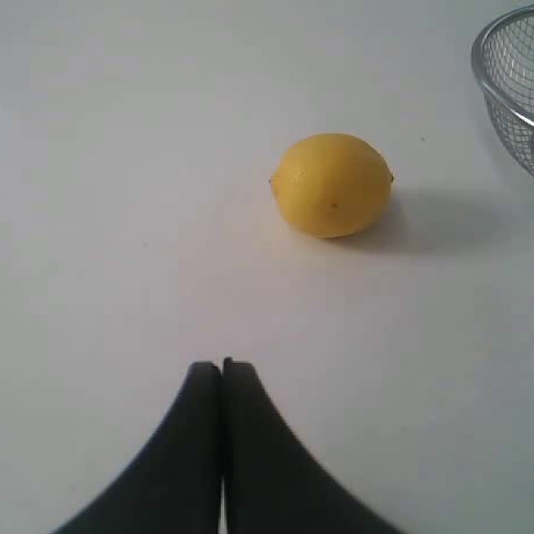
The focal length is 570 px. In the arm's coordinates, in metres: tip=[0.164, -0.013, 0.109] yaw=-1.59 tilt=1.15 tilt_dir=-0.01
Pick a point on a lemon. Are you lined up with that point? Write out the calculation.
Lemon: at (331, 186)
Going straight down, the gripper lands: below the image
Offset right in the image: about 0.056 m
Offset up in the image: about 0.159 m
Image right, in the arm's axes = (cos(yaw), sin(yaw)) = (cos(-1.59), sin(-1.59)) = (-0.019, -1.000)
Image up, in the arm's axes = (-sin(yaw), cos(yaw)) = (1.000, -0.019)
Move = offset right * image right + offset up * image up = 0.056 * (-0.019, -1.000) + 0.159 * (1.000, -0.019) = (0.158, -0.059) m
Target = tip + move = (0.164, -0.013) + (0.158, -0.059) = (0.322, -0.072) m
Distance to move = sqrt(0.158^2 + (-0.059)^2) = 0.169 m
Lined up (within 0.02 m)? 0.169 >= 0.02, so no
